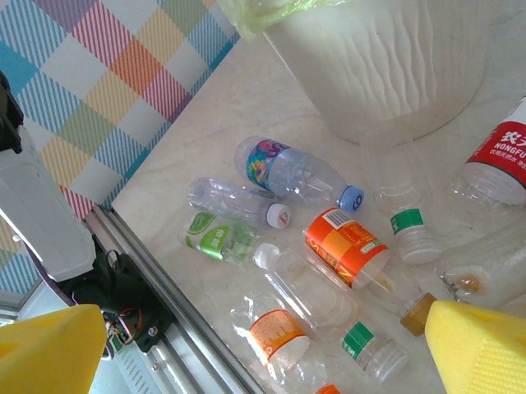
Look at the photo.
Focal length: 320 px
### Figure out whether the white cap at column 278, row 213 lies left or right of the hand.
Right

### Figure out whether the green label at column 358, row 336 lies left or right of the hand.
Right

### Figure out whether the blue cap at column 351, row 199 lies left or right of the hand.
Right

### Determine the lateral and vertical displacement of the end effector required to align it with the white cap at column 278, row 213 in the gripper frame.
Right: 0.9 in and down: 5.3 in

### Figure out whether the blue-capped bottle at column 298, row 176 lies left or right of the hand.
Right

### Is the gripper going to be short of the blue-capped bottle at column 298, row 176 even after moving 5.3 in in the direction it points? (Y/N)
Y

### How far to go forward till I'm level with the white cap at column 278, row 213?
12.1 in

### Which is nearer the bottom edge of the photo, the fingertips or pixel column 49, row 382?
Pixel column 49, row 382

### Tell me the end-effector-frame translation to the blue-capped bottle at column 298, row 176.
Right: 1.9 in, down: 3.5 in and forward: 12.8 in

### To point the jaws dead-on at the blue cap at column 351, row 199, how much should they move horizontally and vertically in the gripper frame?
Right: 4.1 in and down: 3.8 in

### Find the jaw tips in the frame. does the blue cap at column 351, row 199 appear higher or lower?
Higher

